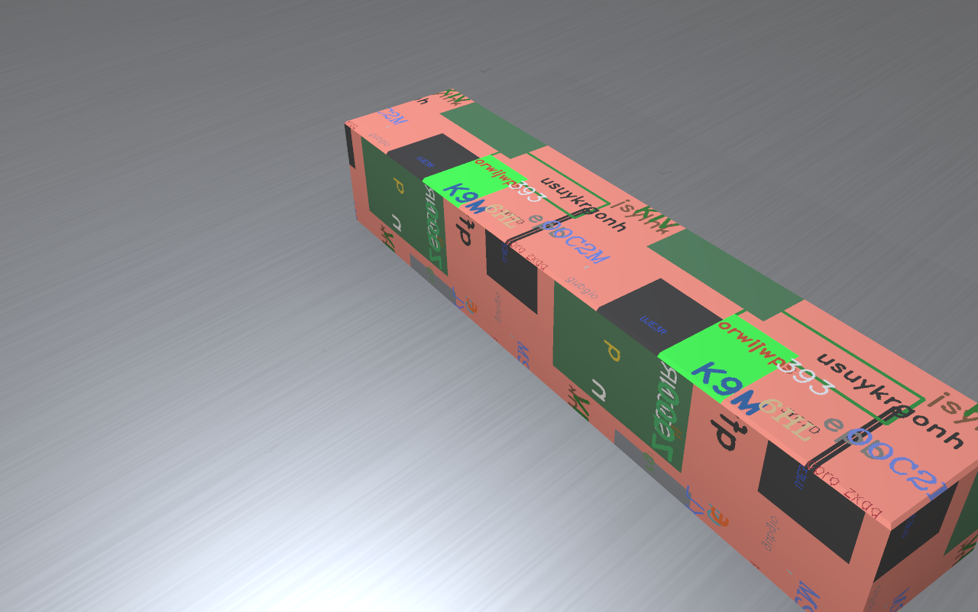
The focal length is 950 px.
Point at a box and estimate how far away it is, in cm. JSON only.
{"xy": [683, 356], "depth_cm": 21.0}
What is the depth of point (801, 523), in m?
0.191
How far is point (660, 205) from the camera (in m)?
0.335
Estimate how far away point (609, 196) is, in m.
0.266
